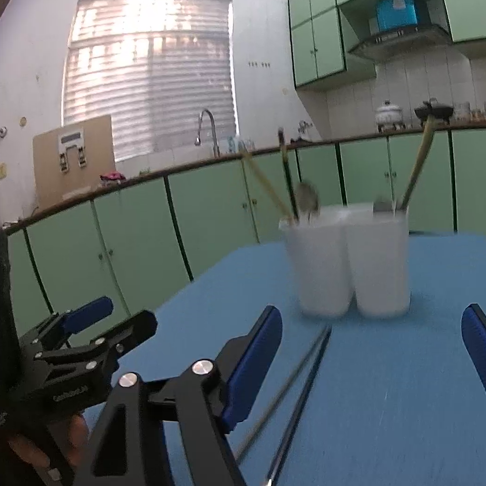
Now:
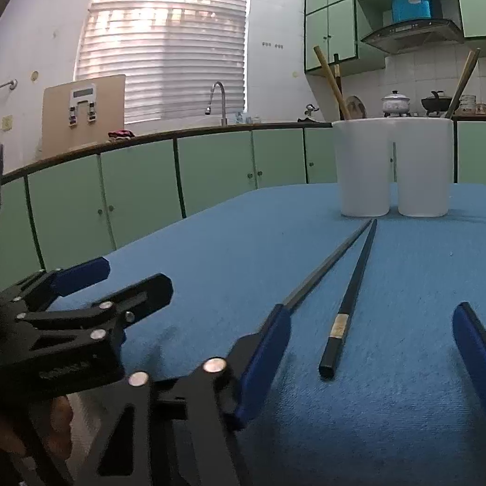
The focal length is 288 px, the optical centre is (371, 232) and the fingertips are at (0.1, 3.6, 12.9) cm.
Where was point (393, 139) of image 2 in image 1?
[344, 241]
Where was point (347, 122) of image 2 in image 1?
[293, 229]
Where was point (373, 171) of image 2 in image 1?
[325, 270]
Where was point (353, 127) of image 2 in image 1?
[299, 234]
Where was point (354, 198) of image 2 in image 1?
[312, 298]
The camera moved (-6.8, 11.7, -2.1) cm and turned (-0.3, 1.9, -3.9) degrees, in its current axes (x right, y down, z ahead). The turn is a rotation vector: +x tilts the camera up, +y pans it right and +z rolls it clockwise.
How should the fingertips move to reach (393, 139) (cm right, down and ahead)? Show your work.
Match in image 1: (344, 241)
Lens distortion: small
Corrected for the turn = (344, 241) rotated by (0.3, -1.9, 3.9) degrees = (334, 237)
Parallax in y = 237 − 139 = 98 px
Pixels from centre = 237 − 232 = 5 px
Depth = (focal length × move down − pixels from centre × move ahead) / parallax = (288 × 11.7 − 5 × (-2.1)) / 98 = (3369.6 − (-10.5)) / 98 = 3380.1 / 98 = 34.5 cm
Right of the camera ≈ 2.7 cm
Down from the camera ≈ -11.6 cm
Offset = (right, down, depth) − fingertips = (2.7, -11.6, 34.5) − (0.1, 3.6, 12.9) = (2.6, -15.2, 21.6) cm
Would the fingertips close on that exact spot? no
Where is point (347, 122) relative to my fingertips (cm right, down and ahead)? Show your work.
Match in image 1: (293, 229)
Lens distortion: small
Corrected for the turn = (293, 229) rotated by (0.3, -1.9, 3.9) degrees = (283, 222)
Parallax in y = 222 − 122 = 100 px
Pixels from centre = 222 − 232 = -10 px
Depth = (focal length × move down − pixels from centre × move ahead) / parallax = (288 × 11.7 − (-10) × (-2.1)) / 100 = (3369.6 − 21) / 100 = 3348.6 / 100 = 33.5 cm
Right of the camera ≈ -2.9 cm
Down from the camera ≈ -13.6 cm
Offset = (right, down, depth) − fingertips = (-2.9, -13.6, 33.5) − (0.1, 3.6, 12.9) = (-3.0, -17.2, 20.6) cm
Would the fingertips close on that exact spot? no
